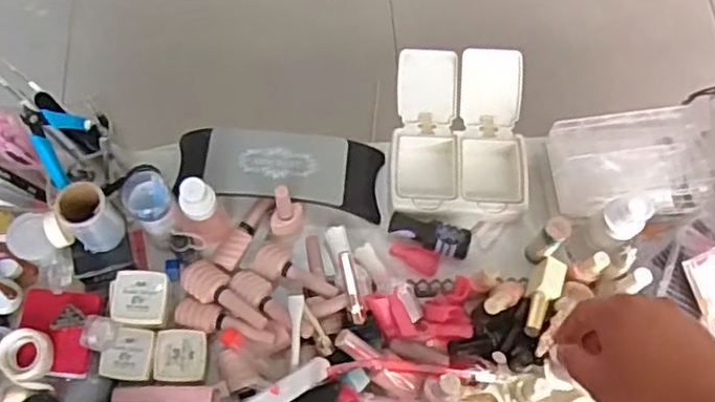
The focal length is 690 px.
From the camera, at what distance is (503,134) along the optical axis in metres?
0.725

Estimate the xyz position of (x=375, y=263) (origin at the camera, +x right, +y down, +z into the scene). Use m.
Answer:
(0.018, 0.061, 0.677)

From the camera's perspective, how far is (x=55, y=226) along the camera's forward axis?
612 mm

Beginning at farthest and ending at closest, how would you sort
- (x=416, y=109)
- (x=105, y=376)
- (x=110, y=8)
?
(x=110, y=8), (x=416, y=109), (x=105, y=376)

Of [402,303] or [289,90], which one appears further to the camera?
[289,90]

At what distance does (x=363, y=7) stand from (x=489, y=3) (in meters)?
0.320

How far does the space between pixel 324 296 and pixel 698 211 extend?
0.369m

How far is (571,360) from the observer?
0.518 metres

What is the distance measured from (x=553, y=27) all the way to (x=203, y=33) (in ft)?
2.830

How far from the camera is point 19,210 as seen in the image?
63.5 centimetres

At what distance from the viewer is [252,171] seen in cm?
68.6

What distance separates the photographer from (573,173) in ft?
2.224

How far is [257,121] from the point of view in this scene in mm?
1749

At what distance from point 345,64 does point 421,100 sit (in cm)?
103.9

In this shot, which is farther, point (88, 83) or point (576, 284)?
point (88, 83)

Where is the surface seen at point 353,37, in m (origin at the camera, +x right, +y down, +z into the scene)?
(-0.010, -0.407, 1.723)

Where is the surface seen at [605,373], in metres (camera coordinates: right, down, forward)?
(0.169, 0.117, 0.483)

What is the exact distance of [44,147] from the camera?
61.1cm

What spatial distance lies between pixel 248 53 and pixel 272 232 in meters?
1.123

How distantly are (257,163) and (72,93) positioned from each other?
1103 millimetres

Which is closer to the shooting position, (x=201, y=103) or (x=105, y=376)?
(x=105, y=376)

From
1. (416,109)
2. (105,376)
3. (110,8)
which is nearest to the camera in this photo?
(105,376)

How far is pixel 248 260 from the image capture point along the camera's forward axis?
2.200ft
